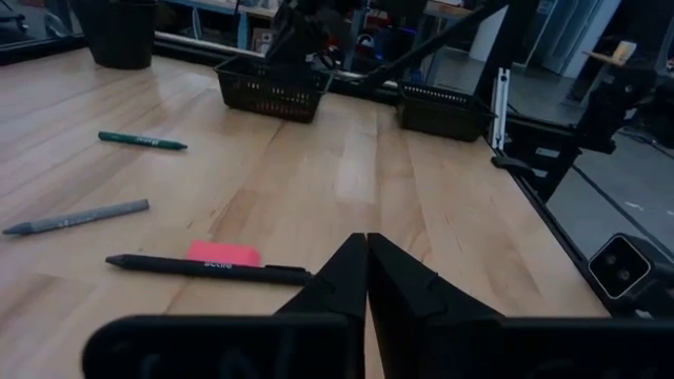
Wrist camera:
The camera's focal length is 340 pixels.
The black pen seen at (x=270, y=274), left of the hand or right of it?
My answer: left.

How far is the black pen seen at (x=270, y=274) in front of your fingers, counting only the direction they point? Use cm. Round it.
11 cm from the fingertips.

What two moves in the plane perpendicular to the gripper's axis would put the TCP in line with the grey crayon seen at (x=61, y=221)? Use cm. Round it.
The in-plane displacement from the gripper axis to the grey crayon seen at (x=61, y=221) amounts to 21 cm left and 5 cm down.

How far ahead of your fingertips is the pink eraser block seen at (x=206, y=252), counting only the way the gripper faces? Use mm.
It's 120 mm.

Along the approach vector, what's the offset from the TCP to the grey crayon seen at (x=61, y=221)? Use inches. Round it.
5 in forward.

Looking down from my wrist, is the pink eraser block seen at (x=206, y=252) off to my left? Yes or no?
Yes.

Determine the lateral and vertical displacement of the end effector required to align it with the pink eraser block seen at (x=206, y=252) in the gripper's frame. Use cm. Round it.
It's 11 cm left and 7 cm down in the gripper's frame.

